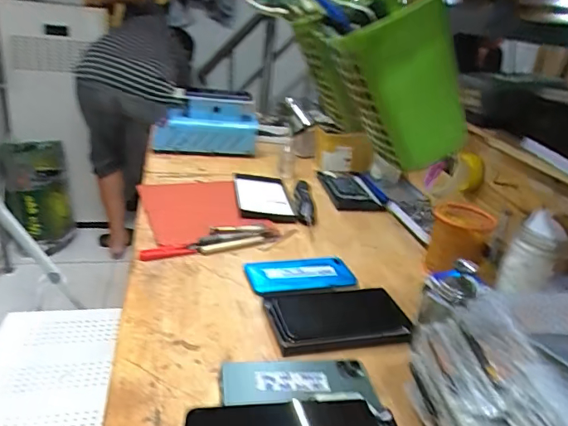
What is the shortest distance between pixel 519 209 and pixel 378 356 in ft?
1.109

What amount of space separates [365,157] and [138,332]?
2.149ft

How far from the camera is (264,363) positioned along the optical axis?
493 mm

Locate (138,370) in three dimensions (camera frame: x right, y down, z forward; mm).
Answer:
(-147, 159, 471)

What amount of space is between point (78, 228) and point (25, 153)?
1.462 feet

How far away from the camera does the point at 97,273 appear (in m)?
1.866

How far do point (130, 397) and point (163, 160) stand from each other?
0.697 m

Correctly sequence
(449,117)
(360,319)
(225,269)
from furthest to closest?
(225,269) → (360,319) → (449,117)

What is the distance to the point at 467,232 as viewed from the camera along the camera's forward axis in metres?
0.646

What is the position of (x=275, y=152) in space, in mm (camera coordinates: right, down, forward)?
(-21, -152, 1160)

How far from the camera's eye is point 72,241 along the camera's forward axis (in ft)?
6.181

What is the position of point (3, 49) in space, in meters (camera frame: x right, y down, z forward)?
(-0.980, -0.573, 1.626)

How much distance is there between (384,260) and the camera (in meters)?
0.723

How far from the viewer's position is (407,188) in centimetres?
96.5

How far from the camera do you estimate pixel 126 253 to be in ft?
6.191

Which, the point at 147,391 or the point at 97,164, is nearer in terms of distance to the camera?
the point at 147,391

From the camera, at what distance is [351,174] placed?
1054mm

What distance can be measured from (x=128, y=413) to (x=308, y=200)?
1.629ft

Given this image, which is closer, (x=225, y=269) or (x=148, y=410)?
(x=148, y=410)

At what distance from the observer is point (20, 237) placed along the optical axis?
926mm

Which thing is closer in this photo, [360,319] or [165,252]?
[360,319]

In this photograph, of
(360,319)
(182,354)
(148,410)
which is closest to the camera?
(148,410)

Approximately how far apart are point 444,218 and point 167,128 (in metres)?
0.660
